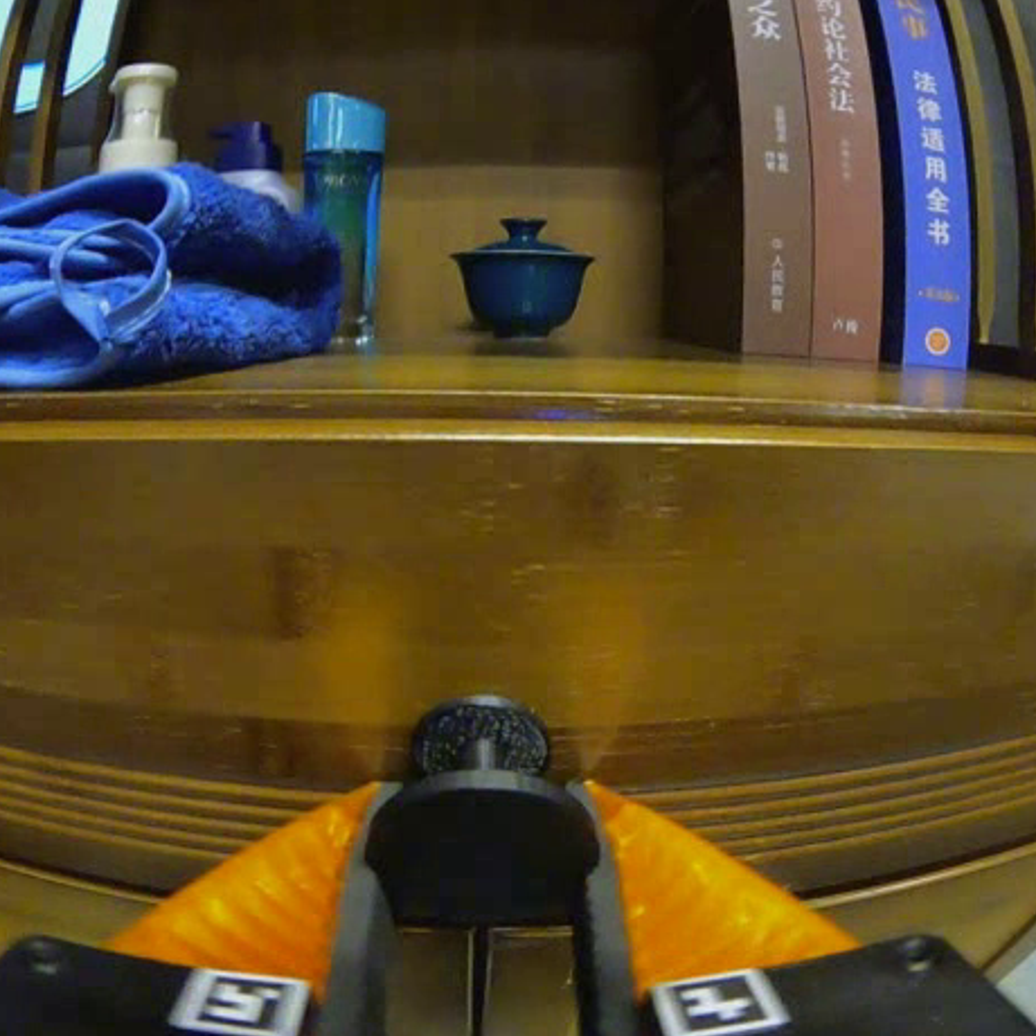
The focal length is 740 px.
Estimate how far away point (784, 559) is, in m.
0.132
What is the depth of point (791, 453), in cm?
12.8
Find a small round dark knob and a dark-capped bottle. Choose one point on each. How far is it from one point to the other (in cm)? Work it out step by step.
Small round dark knob: at (480, 739), depth ≈ 13.0 cm
Dark-capped bottle: at (253, 154), depth ≈ 33.7 cm
Difference in the image plane ≈ 28.6 cm
Depth difference = 33.7 − 13.0 = 20.7 cm
Straight-line distance = √(difference in the image plane² + depth difference²) = √(28.6² + 20.7²) = 35.3 cm
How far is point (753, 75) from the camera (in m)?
0.278
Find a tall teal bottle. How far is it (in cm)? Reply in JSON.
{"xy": [345, 206], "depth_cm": 32.0}
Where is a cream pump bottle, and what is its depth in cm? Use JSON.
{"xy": [138, 113], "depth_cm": 30.9}
